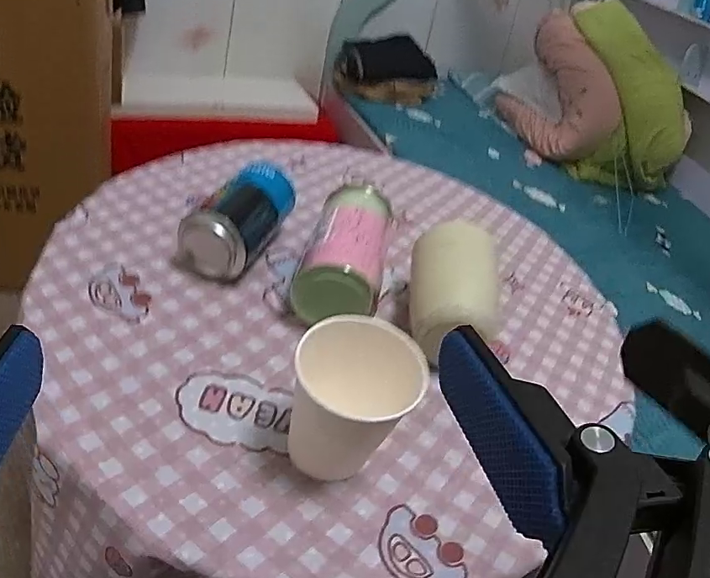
### How far is the table at (155, 495) from the surface at (636, 86)? Tell me briefly.
Best guess: 1.71 metres.

### So how far is the surface at (101, 378) from the surface at (368, 12)? Tell me briefly.
The distance is about 1.75 metres.

### For this image, determine the depth of the surface at (440, 81). Tell me briefly.
Close to 1.98 metres.

### Camera-to-table at (155, 495) range? Tell me briefly.
Approximately 0.27 metres.

### Is the surface at (657, 76) nearer the camera than the surface at (368, 12) is? (yes/no)
Yes

### Say the depth of the surface at (183, 112). Tell me briefly.
About 1.39 metres from the camera.

